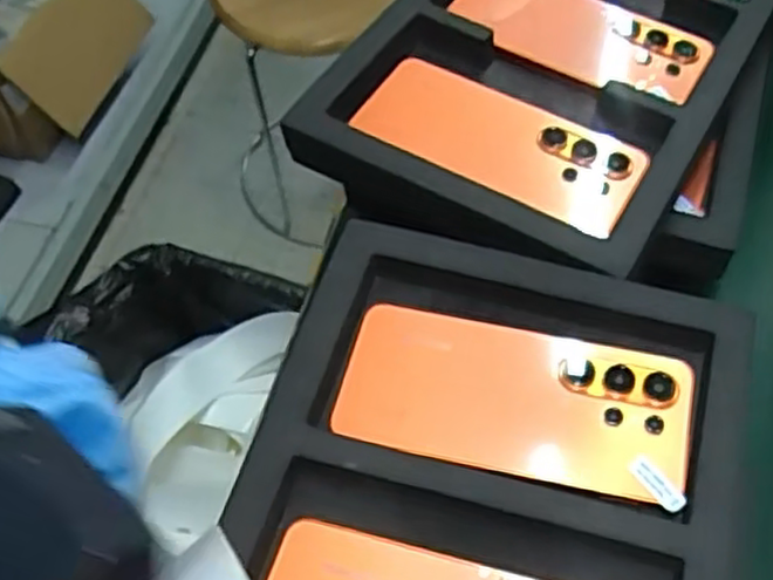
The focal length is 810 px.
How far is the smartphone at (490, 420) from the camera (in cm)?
40.3
